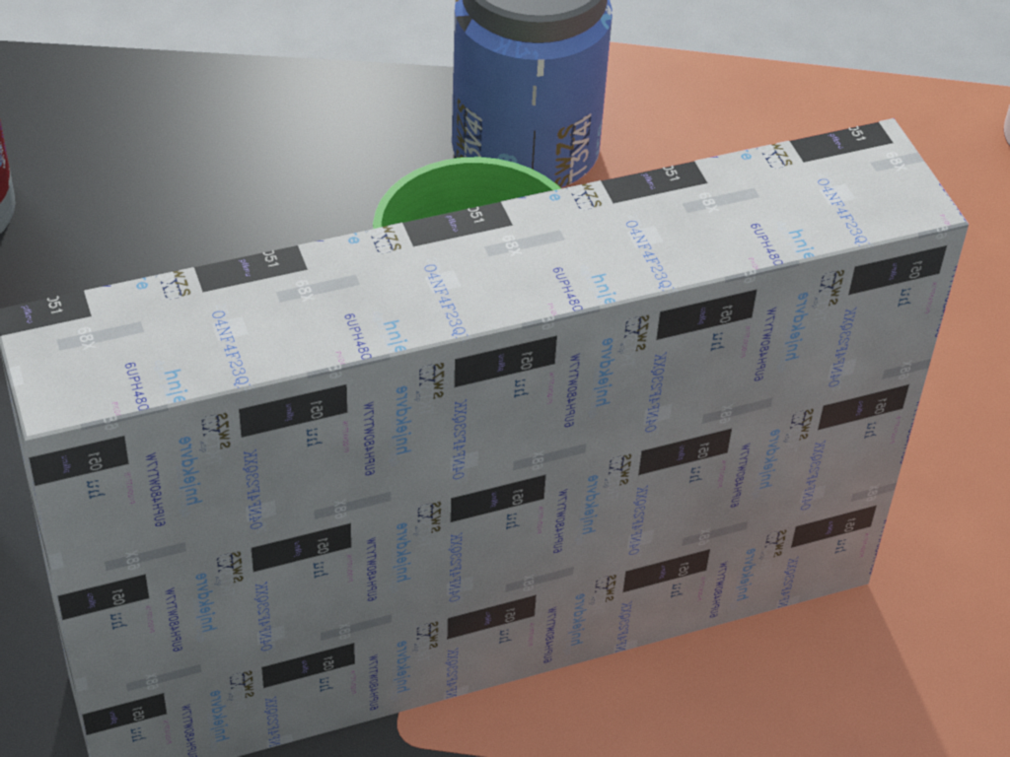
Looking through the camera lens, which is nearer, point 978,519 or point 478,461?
point 478,461

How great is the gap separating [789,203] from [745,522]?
0.135 metres

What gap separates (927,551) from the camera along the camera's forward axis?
822 millimetres

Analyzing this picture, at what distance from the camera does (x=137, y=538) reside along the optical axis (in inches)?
25.18

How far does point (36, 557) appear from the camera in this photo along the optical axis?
0.804 m

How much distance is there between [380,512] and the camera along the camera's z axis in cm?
67.1

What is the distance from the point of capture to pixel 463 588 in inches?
28.28

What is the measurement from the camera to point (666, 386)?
0.674 metres

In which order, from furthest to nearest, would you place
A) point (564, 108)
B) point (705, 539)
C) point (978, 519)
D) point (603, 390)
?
point (564, 108)
point (978, 519)
point (705, 539)
point (603, 390)

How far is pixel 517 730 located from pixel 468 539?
0.321 feet

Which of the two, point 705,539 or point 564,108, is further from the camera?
point 564,108

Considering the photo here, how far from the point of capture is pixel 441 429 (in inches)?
25.63

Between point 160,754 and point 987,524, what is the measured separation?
1.110ft

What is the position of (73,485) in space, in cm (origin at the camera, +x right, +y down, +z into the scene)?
(-12.7, 3.1, 61.2)

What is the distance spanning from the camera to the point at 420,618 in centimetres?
72.3

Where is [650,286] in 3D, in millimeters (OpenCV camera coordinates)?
(45, -28, 641)

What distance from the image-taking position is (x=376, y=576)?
2.283 feet

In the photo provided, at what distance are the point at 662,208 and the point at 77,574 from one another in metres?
0.216

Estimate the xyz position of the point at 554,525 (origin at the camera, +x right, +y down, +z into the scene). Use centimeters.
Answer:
(1.7, 5.0, 71.0)

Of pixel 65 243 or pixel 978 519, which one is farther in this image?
pixel 65 243

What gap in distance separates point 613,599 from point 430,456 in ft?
0.419

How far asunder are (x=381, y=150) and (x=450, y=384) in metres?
0.352

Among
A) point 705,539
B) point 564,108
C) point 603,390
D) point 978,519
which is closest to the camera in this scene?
point 603,390
